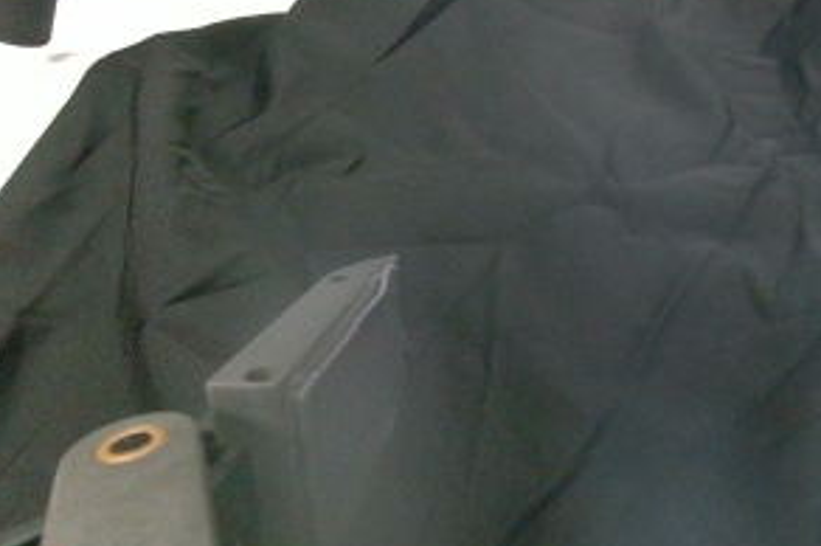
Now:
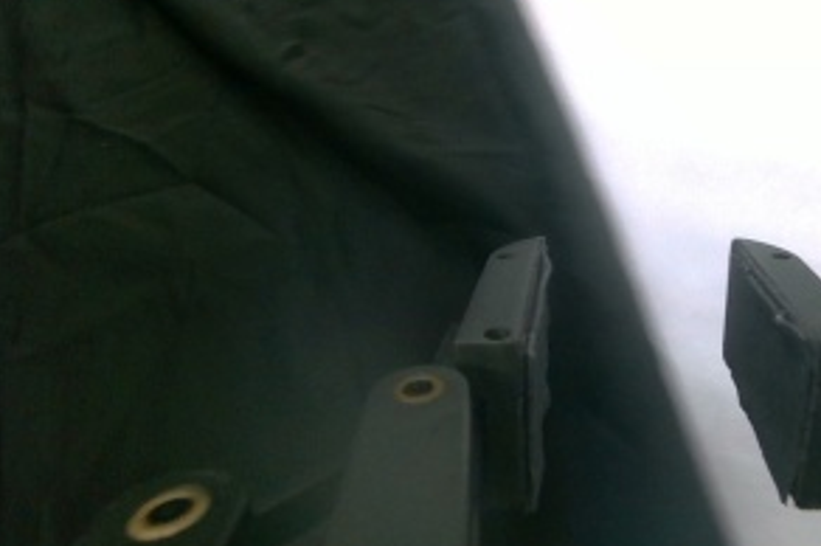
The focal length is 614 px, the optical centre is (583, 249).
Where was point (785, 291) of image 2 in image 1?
on the gripper
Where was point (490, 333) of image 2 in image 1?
on the gripper
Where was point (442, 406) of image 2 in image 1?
on the gripper
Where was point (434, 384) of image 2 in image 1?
on the gripper
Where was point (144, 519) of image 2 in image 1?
on the gripper
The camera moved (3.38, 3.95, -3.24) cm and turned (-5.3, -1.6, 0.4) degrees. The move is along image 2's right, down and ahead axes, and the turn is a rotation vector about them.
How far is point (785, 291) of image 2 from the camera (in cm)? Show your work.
In image 1: it moves with the camera, so can't triangulate
Depth by eye ≈ 8.5 cm
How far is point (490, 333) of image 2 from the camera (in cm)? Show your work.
In image 1: it moves with the camera, so can't triangulate
Depth by eye ≈ 7.6 cm
